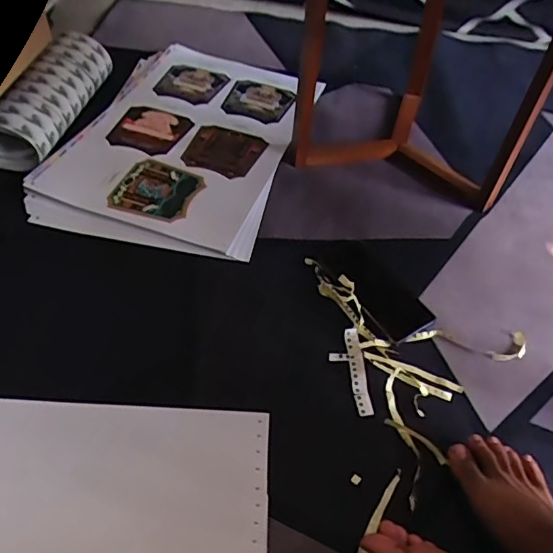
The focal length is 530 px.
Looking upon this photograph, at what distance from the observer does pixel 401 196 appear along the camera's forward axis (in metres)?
0.89

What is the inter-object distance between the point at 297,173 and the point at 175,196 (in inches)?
9.00

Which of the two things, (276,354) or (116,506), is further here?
(276,354)

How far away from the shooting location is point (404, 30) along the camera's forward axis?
1.71 metres

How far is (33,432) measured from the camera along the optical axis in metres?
0.56

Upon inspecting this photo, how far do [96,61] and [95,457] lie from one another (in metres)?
0.84

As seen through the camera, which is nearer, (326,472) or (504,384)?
(326,472)

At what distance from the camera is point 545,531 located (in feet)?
1.59

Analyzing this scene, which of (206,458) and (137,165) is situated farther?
(137,165)

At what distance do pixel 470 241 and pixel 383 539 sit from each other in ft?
1.47

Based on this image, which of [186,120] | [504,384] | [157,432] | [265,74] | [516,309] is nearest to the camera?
[157,432]

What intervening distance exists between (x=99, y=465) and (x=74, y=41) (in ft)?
2.88

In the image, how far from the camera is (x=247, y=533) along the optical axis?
20.48 inches

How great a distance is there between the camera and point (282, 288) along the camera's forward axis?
0.72 m

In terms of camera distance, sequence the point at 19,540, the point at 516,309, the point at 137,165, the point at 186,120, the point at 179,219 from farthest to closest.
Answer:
the point at 186,120, the point at 137,165, the point at 179,219, the point at 516,309, the point at 19,540

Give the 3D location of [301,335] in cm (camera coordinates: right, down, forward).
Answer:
(3.1, 7.3, 65.7)

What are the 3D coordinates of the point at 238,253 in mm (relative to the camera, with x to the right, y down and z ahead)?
(-55, -33, 777)

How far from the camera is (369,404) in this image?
0.62m

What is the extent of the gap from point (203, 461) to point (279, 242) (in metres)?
0.35

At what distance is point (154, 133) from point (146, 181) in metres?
0.16

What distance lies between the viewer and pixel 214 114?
1046 mm

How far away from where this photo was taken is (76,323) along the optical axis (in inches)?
25.79

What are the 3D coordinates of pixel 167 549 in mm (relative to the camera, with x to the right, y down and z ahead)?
(-105, 262, 508)
